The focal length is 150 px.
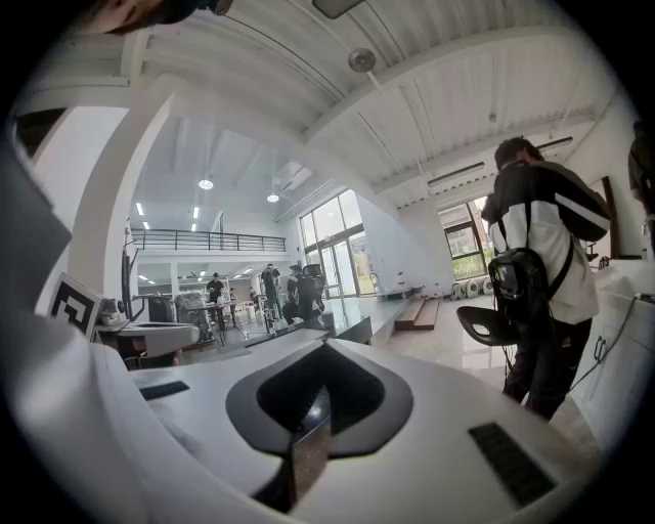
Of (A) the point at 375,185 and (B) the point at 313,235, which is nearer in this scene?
(A) the point at 375,185

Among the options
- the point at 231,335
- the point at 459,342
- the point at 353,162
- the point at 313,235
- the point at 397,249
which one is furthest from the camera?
the point at 313,235

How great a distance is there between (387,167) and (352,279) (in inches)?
140.77

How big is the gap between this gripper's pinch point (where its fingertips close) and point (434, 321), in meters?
2.554

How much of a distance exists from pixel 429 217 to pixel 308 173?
3.897 meters

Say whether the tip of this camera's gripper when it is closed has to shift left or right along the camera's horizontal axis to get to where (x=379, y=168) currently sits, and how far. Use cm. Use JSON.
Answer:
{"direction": "right", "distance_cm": 78.4}

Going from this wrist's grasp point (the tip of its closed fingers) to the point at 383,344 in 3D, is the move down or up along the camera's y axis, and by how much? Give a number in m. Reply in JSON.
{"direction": "down", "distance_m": 1.045}

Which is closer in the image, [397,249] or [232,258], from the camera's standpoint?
[397,249]

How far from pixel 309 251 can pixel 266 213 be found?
2.429m

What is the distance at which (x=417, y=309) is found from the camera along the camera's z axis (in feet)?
8.357

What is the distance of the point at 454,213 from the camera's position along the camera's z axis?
3222 millimetres

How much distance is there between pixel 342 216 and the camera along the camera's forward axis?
17.029 ft

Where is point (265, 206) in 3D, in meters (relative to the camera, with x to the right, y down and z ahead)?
(-2.549, -2.214, 5.691)

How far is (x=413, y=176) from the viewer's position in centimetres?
212.3

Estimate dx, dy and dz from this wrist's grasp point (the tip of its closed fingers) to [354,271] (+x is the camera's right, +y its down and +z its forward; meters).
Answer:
(0.827, 0.278, 4.848)

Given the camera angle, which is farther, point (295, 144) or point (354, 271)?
point (354, 271)

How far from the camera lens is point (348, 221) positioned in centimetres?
505.9

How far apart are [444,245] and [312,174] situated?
4.696 meters

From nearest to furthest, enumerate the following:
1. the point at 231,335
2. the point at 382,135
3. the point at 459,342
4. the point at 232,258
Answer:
the point at 459,342
the point at 382,135
the point at 231,335
the point at 232,258

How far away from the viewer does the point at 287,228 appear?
6.482 metres

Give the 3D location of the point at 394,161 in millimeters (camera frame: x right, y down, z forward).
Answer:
(982, -1518, 1982)

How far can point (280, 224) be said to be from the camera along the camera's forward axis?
6509 millimetres

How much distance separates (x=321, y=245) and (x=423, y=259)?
3.457m

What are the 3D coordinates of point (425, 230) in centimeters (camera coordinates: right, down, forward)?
(245.8, -79.2, 354.3)

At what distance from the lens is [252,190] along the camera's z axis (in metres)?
4.762

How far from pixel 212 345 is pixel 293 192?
5.432m

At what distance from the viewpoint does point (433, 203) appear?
3362 mm
